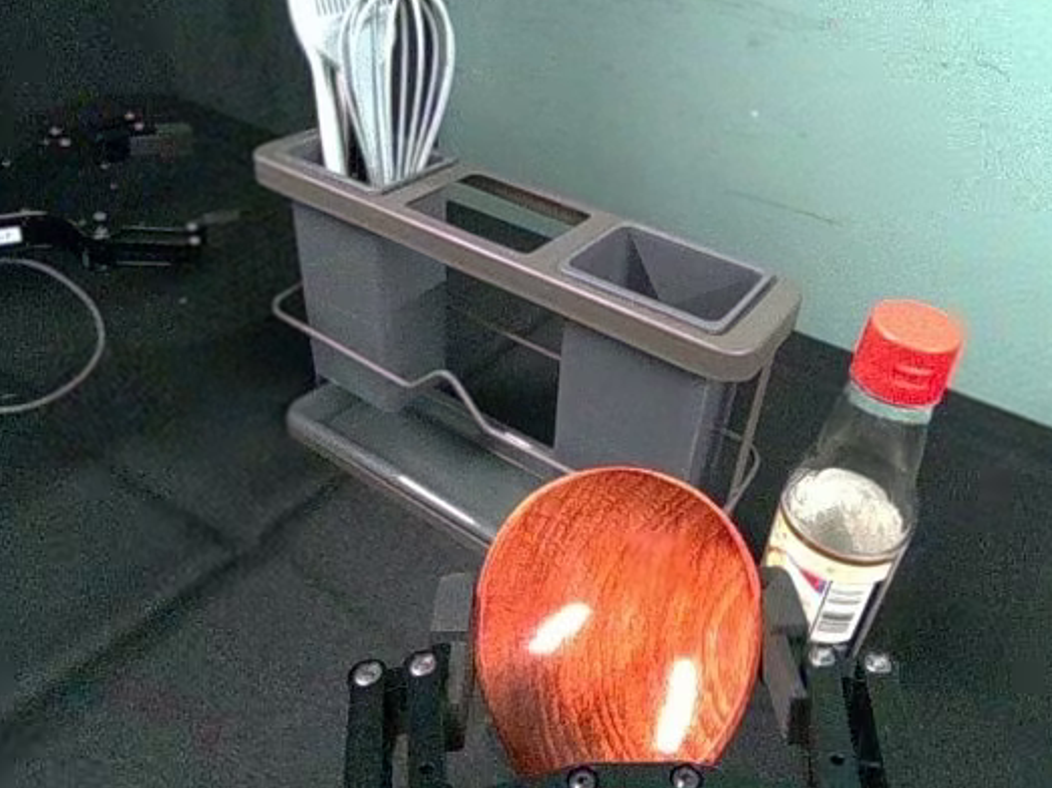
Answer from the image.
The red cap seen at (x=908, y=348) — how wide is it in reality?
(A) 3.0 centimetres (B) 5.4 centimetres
(A) 3.0 centimetres
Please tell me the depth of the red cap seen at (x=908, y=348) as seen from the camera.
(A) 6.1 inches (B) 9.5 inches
(B) 9.5 inches
